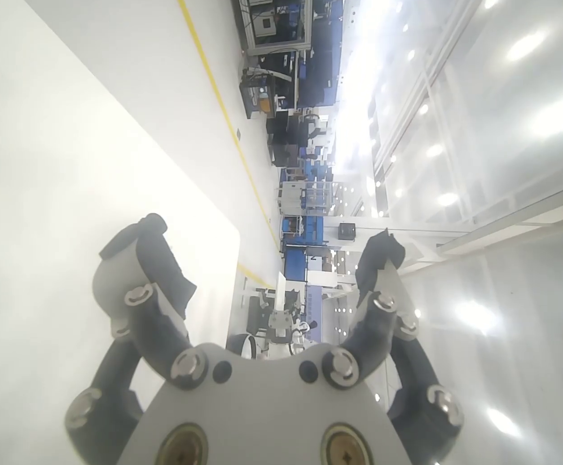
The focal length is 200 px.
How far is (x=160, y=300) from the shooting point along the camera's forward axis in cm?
7.5

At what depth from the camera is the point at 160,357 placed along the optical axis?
6.3 cm

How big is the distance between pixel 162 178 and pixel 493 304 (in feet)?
18.127

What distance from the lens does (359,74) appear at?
5422mm

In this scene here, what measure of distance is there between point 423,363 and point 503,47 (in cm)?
621.2

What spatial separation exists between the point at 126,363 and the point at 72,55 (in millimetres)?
387

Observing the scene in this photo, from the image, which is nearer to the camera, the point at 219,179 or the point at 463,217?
the point at 219,179

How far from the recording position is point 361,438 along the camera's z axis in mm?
51

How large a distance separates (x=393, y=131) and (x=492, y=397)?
6.188 m

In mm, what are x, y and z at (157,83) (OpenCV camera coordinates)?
(-793, -950, 1213)

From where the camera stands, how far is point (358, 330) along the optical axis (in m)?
0.075

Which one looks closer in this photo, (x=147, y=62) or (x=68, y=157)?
(x=68, y=157)

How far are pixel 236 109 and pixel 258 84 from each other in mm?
507

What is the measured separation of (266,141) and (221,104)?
94.72 inches

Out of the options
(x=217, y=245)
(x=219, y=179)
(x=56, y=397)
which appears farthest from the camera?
(x=219, y=179)

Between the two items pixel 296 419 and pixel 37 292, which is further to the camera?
pixel 37 292

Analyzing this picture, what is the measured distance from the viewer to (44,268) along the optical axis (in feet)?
0.714

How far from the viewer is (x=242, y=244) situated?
3016 mm

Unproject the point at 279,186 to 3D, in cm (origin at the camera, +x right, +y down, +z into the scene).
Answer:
(-10.6, -142.5, 615.5)

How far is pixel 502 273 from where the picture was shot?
386.3 cm

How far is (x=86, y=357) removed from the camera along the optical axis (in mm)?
269

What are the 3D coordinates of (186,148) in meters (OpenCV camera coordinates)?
(-0.769, -0.679, 1.551)

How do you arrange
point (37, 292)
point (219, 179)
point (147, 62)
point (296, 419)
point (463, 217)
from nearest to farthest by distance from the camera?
point (296, 419), point (37, 292), point (147, 62), point (219, 179), point (463, 217)
